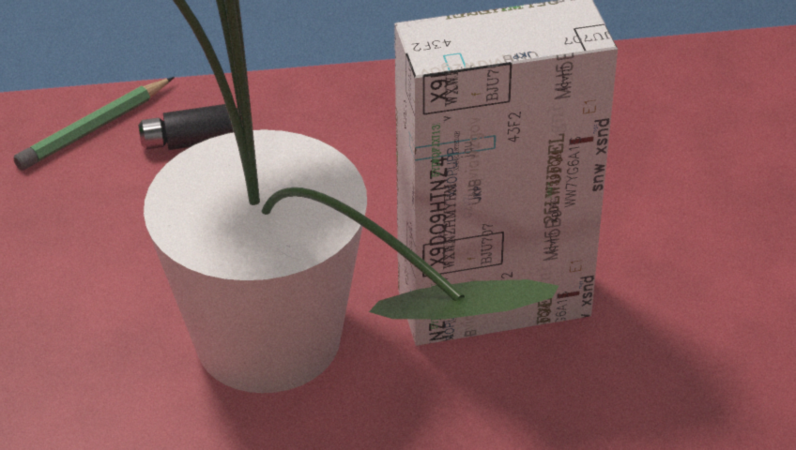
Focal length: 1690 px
The distance from the camera to the pencil @ <87, 125> comes out to 91.7 cm.
Measured point to point, the plug @ <185, 127> and the spot at <645, 238> are 24.9 cm apart.
From where the picture was taken, the box @ <503, 156> is about 73.5 cm away.
In this image, the depth of the plug @ <185, 127> is roughly 89.9 cm.
Measured point to point, the spot at <495, 239> and the box @ <503, 156> are 5.0 cm apart.
The estimated depth of the spot at <645, 238> from the camera is 85.8 cm.
